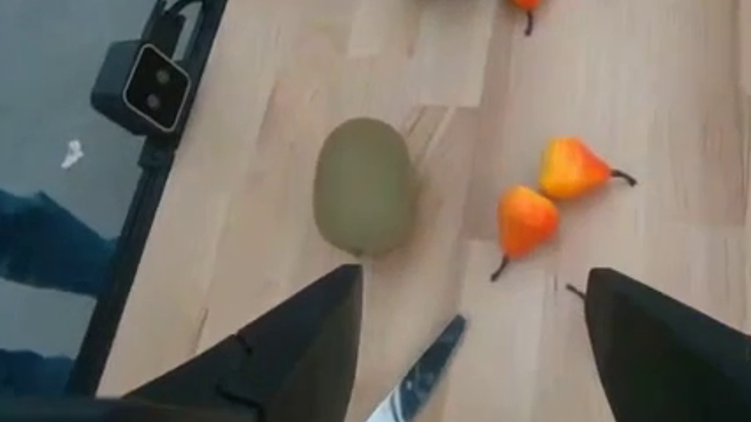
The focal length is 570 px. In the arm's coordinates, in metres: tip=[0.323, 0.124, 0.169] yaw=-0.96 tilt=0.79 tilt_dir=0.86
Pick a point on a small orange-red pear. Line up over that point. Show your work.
Small orange-red pear: pixel (528, 211)
Spot straight below the gripper: (545, 375)
Error right in the image: about -0.001 m
Error up in the image: about 0.073 m
Image right, in the arm's axes = (cos(yaw), sin(yaw)) = (cos(-0.96), sin(-0.96)) = (0.574, -0.819)
Image up, in the arm's axes = (-sin(yaw), cos(yaw)) = (0.819, 0.574)
Move = error right * image right + error up * image up = -0.001 * (0.574, -0.819) + 0.073 * (0.819, 0.574) = (0.059, 0.043) m
New position = tip + move = (0.323, 0.124) + (0.059, 0.043) = (0.382, 0.167) m
Length of the move = sqrt(0.059^2 + 0.043^2) = 0.073 m
Lined up before moving (within 0.02 m)? 0.073 >= 0.02, so no
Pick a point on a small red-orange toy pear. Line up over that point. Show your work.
Small red-orange toy pear: pixel (574, 174)
Spot straight below the gripper: (545, 375)
Error right in the image: about 0.022 m
Error up in the image: about 0.091 m
Image right, in the arm's axes = (cos(yaw), sin(yaw)) = (cos(-0.96), sin(-0.96)) = (0.574, -0.819)
Image up, in the arm's axes = (-sin(yaw), cos(yaw)) = (0.819, 0.574)
Move = error right * image right + error up * image up = 0.022 * (0.574, -0.819) + 0.091 * (0.819, 0.574) = (0.087, 0.034) m
New position = tip + move = (0.323, 0.124) + (0.087, 0.034) = (0.410, 0.158) m
Length of the move = sqrt(0.087^2 + 0.034^2) = 0.093 m
Lined up before moving (within 0.02 m)? 0.093 >= 0.02, so no
